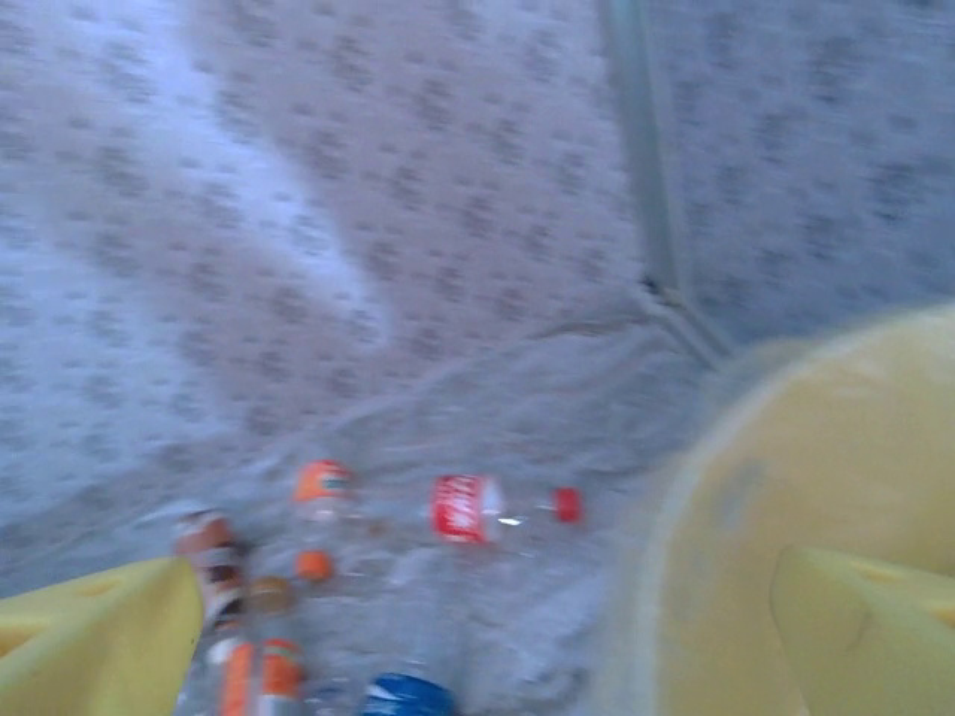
What move in the gripper's own frame would carry the fingertips to the small blue label?
(a) 6.0 centimetres right, 32.1 centimetres up, 20.2 centimetres forward
(b) 6.0 centimetres left, 32.1 centimetres up, 20.2 centimetres forward
(c) 6.0 centimetres left, 32.1 centimetres down, 20.2 centimetres forward
(d) 6.0 centimetres right, 32.1 centimetres down, 20.2 centimetres forward
c
